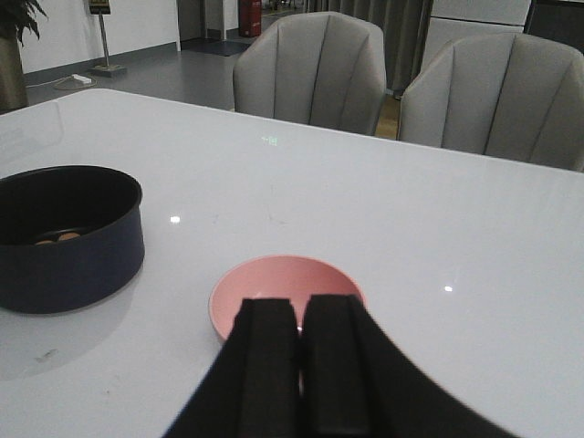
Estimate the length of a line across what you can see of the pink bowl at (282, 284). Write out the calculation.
Physical size ~ 13.1 cm
Edge pixels: (209, 303), (352, 280)
Size in pixels = sqrt((352 - 209)**2 + (303 - 280)**2) = 145 px
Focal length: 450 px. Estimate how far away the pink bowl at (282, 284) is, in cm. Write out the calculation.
Depth = focal length * physical size / size in pixels = 450 * 13.1 / 145 = 40.7 cm
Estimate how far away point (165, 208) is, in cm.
62.6
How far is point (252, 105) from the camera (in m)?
1.38
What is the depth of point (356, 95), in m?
1.28
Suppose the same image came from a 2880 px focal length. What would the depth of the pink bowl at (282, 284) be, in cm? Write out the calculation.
Depth = focal length * physical size / size in pixels = 2880 * 13.1 / 145 = 260.2 cm
